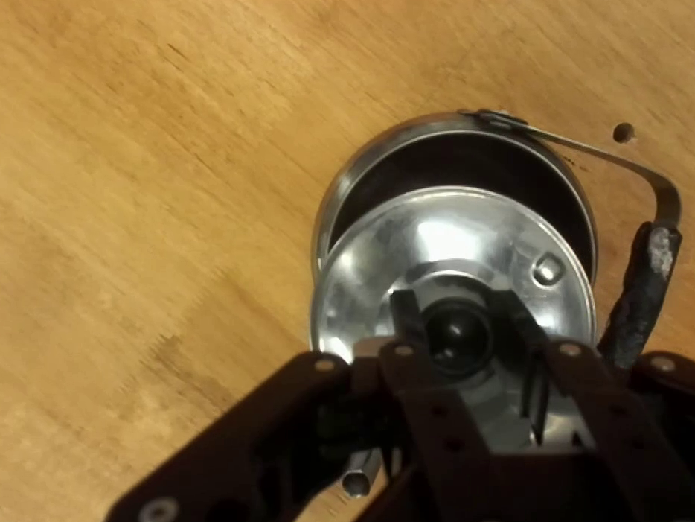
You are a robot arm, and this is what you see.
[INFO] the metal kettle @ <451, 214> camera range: 17.8 centimeters
